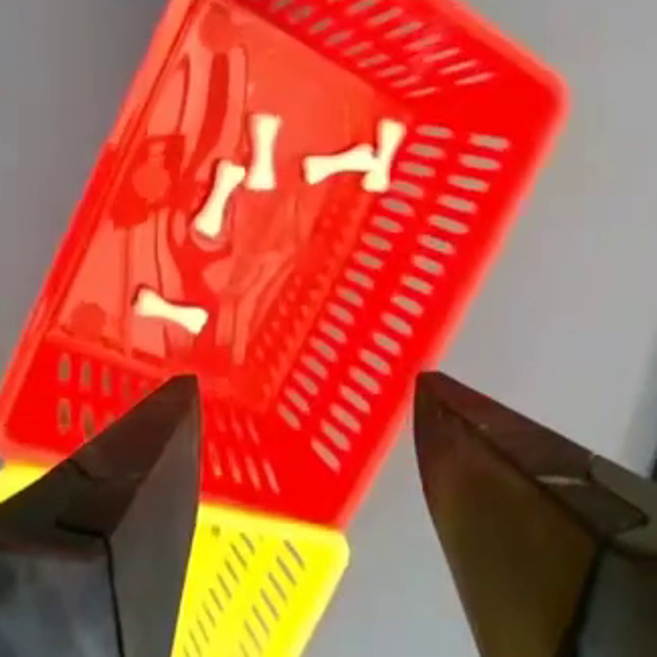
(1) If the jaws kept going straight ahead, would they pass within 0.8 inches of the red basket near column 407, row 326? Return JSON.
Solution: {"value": false}
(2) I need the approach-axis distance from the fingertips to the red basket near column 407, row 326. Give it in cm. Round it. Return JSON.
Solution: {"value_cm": 10}
